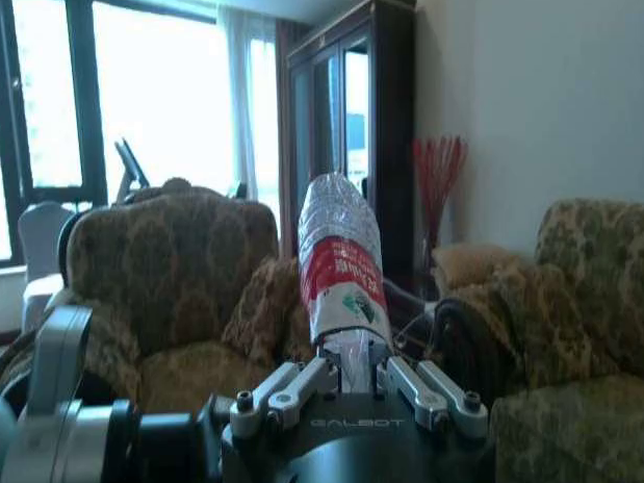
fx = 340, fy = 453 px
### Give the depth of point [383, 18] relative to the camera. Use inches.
101.3 inches

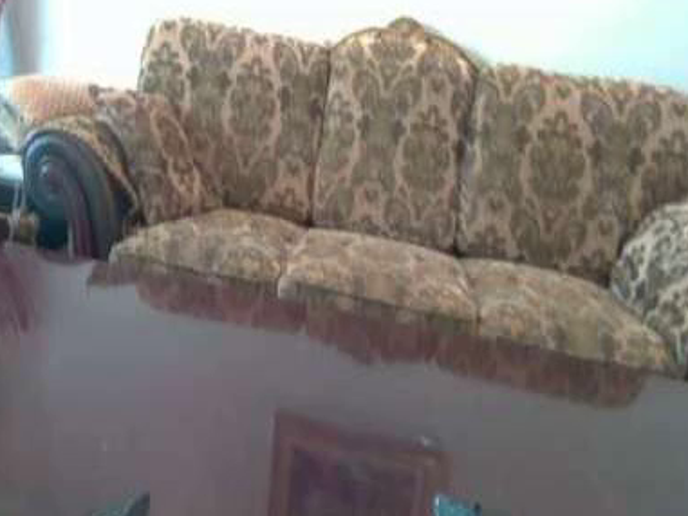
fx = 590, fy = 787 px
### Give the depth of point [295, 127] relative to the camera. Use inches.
90.4 inches

